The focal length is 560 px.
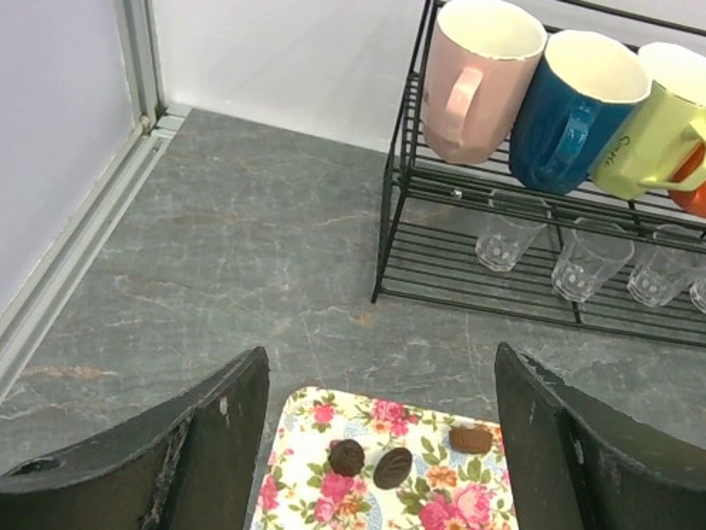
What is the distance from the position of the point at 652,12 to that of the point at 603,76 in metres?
0.240

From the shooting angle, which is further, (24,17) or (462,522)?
(24,17)

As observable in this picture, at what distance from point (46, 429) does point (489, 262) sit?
0.426 meters

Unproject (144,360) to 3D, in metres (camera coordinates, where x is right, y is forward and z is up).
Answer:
(-0.174, 0.473, -0.080)

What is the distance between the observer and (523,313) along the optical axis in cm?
56.4

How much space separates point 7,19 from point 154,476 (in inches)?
20.19

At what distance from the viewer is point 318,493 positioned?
0.414 metres

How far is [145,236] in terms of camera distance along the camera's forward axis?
0.563 m

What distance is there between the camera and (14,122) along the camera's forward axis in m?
0.500

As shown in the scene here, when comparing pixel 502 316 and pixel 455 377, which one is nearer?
pixel 455 377

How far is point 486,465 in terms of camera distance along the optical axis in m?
0.447

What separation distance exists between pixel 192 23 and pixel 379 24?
217 millimetres

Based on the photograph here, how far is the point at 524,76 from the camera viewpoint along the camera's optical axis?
0.399m

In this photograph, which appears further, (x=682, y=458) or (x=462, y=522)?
(x=462, y=522)

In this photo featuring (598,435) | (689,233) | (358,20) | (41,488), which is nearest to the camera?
(41,488)

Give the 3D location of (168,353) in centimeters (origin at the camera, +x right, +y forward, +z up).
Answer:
(-15.7, 48.1, -7.5)

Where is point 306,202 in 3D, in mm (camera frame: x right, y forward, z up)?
(-51, 629, 69)

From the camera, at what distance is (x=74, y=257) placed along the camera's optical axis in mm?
554

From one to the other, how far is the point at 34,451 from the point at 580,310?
509 mm

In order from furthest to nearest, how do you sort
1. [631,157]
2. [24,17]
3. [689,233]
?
[689,233] > [24,17] > [631,157]

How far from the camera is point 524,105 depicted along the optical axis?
42.7 cm

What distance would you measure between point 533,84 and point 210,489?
1.284 ft

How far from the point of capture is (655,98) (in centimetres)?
40.4
